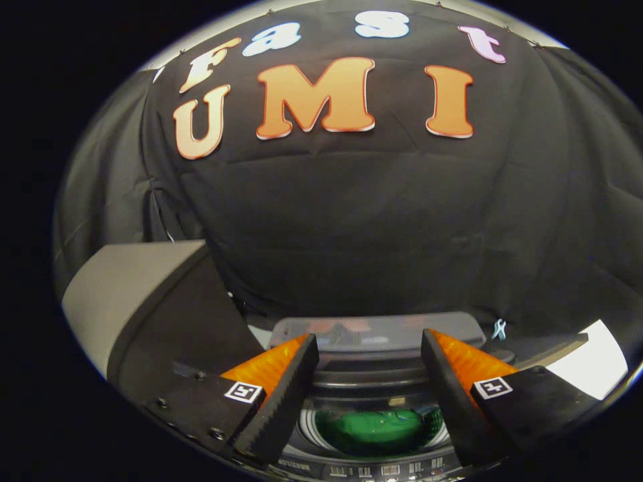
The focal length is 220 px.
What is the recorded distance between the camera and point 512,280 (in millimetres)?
649

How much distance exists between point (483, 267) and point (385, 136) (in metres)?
0.690

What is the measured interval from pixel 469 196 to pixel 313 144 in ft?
1.761

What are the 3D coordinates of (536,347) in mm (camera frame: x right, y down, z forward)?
(986, 596, 534)

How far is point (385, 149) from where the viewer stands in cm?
58.1

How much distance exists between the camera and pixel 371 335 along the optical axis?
309mm

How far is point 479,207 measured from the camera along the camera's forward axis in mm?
593

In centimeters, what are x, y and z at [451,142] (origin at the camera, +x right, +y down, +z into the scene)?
(37.0, -35.6, 51.8)

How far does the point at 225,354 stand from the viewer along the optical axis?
0.272 m

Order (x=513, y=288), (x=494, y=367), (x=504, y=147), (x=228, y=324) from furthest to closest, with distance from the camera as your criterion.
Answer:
1. (x=513, y=288)
2. (x=504, y=147)
3. (x=228, y=324)
4. (x=494, y=367)

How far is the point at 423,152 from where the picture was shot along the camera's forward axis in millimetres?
557

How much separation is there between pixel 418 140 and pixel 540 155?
0.481 m

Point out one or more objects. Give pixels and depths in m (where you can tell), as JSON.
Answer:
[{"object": "washing machine", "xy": [370, 462]}, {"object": "grey box", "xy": [136, 288]}, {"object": "black cloth wall", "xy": [404, 221], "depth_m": 0.680}, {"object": "small light blue clip", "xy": [499, 328], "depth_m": 0.784}, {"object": "lid", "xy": [376, 332], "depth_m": 0.314}]

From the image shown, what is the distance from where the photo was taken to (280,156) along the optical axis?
66.3 centimetres

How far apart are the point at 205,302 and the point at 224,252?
0.776m

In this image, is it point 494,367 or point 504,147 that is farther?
point 504,147

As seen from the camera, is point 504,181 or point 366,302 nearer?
point 504,181

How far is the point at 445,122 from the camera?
1.613ft
